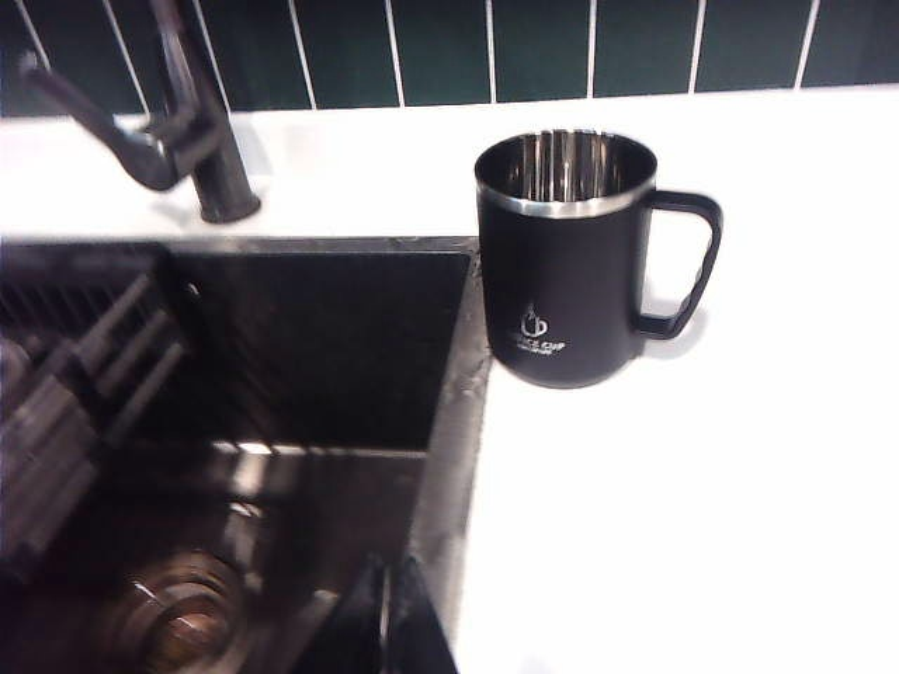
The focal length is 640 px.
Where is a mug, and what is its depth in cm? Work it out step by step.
Position in the image: (563, 188)
Edges: (594, 132), (610, 374)
Span in the image = √((610 - 594)² + (374 - 132)²) = 243 px
Actual span ≈ 12.6 cm
Depth = focal length × actual span / span in the image = 640 × 12.6 / 243 = 33.2 cm
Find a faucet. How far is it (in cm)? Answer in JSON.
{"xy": [186, 141], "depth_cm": 45.7}
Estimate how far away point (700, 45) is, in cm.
48.0
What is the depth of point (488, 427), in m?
0.323
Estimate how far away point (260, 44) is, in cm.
52.1
